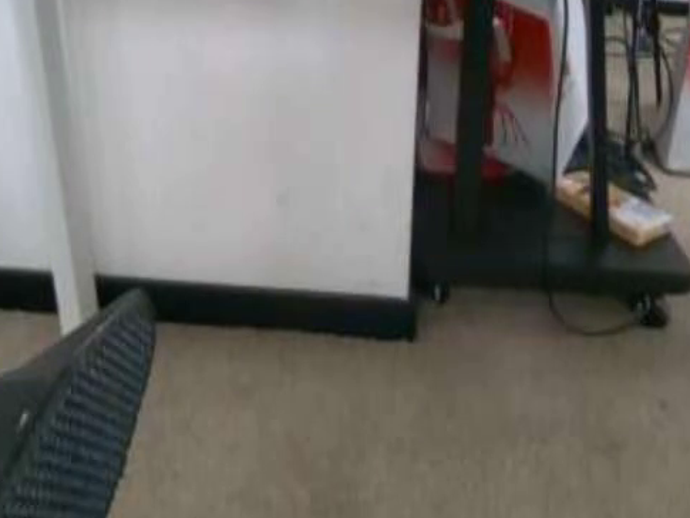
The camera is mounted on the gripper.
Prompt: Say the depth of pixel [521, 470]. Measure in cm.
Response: 80.8 cm

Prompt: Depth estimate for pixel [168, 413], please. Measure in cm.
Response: 86.8 cm

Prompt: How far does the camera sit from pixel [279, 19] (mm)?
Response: 854 mm

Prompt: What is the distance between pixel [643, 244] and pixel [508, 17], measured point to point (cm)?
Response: 33.6 cm

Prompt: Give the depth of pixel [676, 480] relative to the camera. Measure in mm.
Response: 803 mm

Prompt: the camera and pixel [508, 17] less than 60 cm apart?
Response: No

